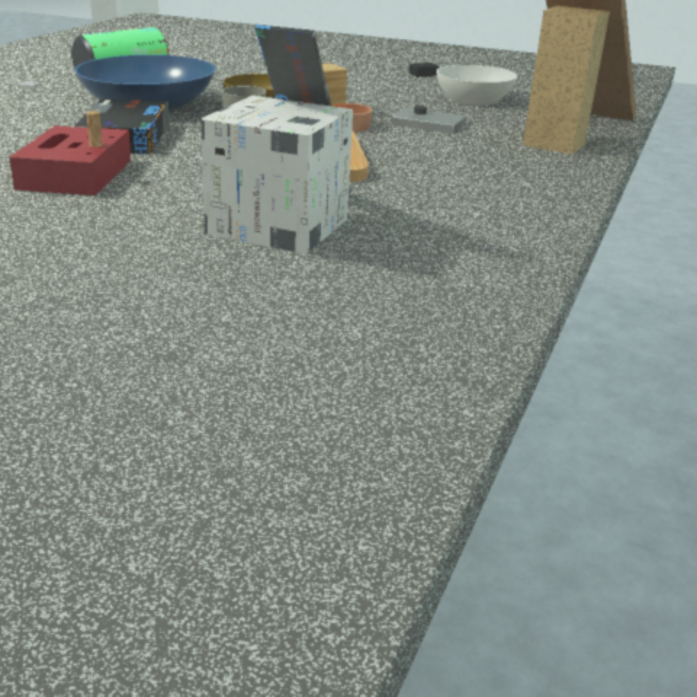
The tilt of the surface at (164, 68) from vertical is 35 deg.
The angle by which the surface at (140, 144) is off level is 90 deg.
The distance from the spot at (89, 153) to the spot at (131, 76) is 14.9 inches.
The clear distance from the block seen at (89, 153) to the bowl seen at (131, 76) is 5.6 inches.
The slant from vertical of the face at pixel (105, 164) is 0 deg.
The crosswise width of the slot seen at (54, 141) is 0.7 inches.
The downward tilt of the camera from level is 29 deg.
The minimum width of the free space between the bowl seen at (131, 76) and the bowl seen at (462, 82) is 11.5 inches.
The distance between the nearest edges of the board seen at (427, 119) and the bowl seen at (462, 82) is 3.0 inches.
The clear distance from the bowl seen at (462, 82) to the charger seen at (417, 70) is 3.6 inches.
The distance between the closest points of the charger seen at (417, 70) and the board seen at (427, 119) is 8.7 inches.
